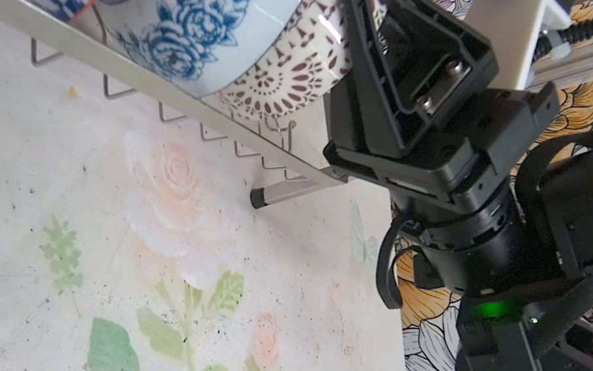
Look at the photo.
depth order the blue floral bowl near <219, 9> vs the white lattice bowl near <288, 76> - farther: white lattice bowl
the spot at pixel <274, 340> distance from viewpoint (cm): 36.4
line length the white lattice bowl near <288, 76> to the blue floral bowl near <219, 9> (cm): 6.1
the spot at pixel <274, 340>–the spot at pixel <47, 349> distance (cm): 21.4
